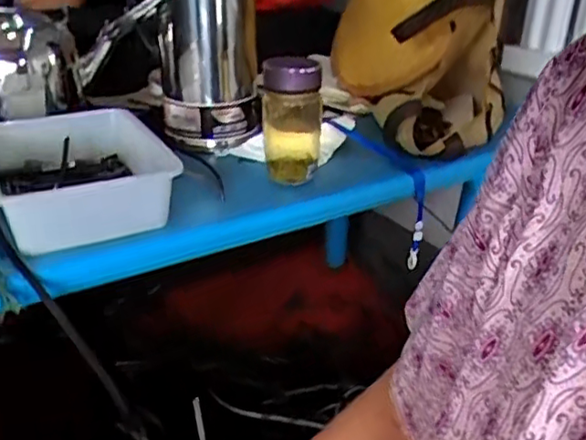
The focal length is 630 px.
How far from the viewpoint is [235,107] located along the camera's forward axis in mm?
967

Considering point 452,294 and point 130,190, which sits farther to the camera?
point 130,190

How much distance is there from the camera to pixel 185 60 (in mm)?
872

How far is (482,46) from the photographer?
1019 millimetres

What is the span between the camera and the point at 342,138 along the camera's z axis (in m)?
1.015

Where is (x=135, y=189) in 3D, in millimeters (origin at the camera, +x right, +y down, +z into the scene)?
(-177, -34, 708)

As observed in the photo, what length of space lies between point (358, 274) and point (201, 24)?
34.71 inches

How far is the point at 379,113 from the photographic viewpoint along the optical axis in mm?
1119

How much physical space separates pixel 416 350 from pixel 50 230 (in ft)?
1.661

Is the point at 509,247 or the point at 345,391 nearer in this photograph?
the point at 509,247

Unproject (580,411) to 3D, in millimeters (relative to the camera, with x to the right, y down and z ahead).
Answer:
(99, 66, 218)

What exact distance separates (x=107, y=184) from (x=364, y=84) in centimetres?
58.3

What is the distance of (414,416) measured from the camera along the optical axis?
1.190 feet

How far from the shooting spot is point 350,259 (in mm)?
1573

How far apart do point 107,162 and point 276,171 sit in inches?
9.15

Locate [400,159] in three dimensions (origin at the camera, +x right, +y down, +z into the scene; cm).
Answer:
(15.5, -8.8, 90.8)

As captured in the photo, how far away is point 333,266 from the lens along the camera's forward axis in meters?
1.532

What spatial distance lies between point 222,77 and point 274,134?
0.164m

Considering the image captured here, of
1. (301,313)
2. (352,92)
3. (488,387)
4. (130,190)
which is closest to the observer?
(488,387)

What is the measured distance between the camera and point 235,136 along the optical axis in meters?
0.974

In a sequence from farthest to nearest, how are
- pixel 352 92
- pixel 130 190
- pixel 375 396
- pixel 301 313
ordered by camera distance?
pixel 301 313
pixel 352 92
pixel 130 190
pixel 375 396

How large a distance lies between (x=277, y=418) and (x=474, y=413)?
2.545 ft

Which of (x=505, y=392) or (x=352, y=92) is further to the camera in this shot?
(x=352, y=92)
